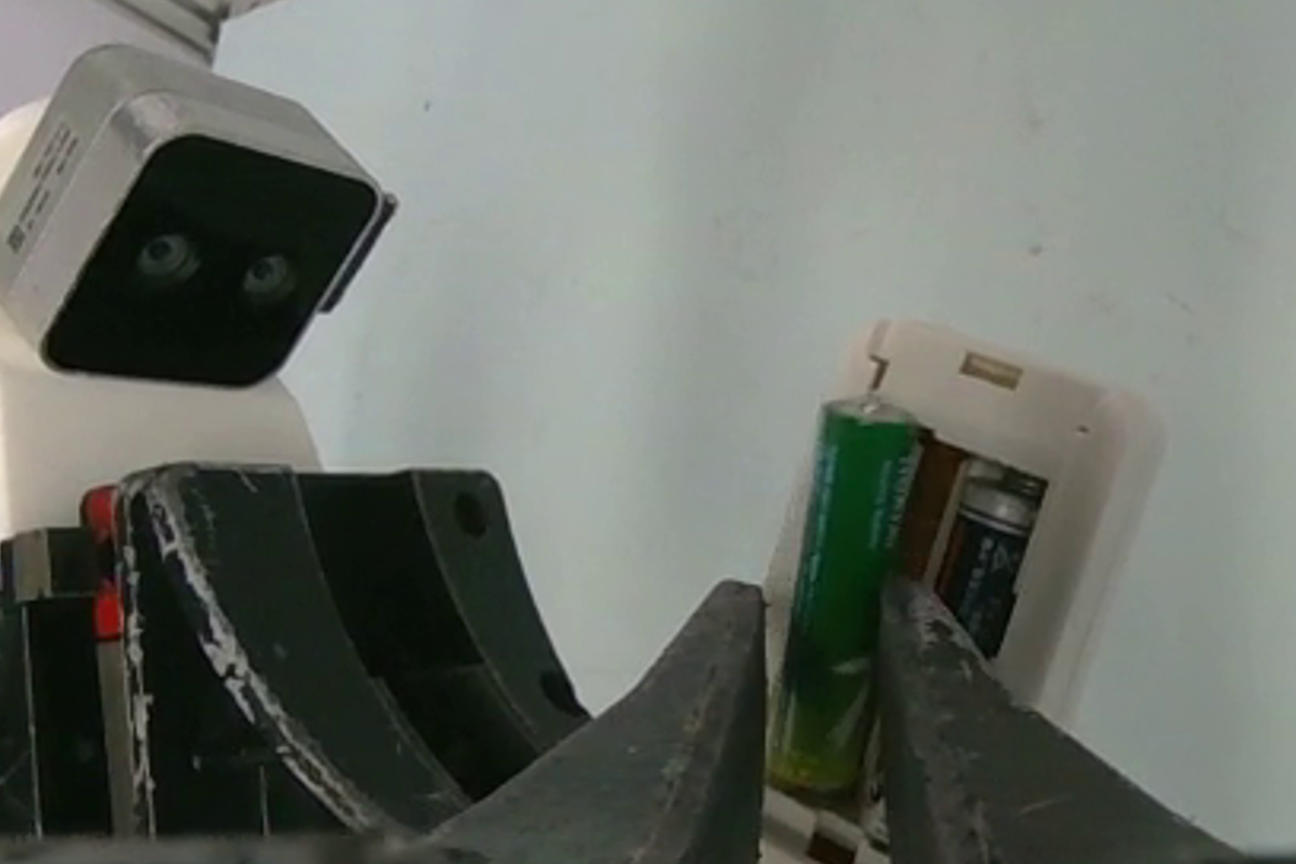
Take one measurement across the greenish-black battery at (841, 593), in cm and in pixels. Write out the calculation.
Physical size: about 4.4 cm
Opposite edges: (809, 791), (874, 399)
Size in pixels = sqrt((874 - 809)^2 + (791 - 399)^2) = 397 px
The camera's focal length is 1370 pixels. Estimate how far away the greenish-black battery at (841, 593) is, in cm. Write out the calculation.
Distance from the camera = focal length * physical size / size in pixels = 1370 * 4.4 / 397 = 15.2 cm
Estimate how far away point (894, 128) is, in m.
0.53
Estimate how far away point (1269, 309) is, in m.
0.43
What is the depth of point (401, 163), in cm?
68.9
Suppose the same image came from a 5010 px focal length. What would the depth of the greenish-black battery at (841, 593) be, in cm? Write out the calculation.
Distance from the camera = focal length * physical size / size in pixels = 5010 * 4.4 / 397 = 55.5 cm
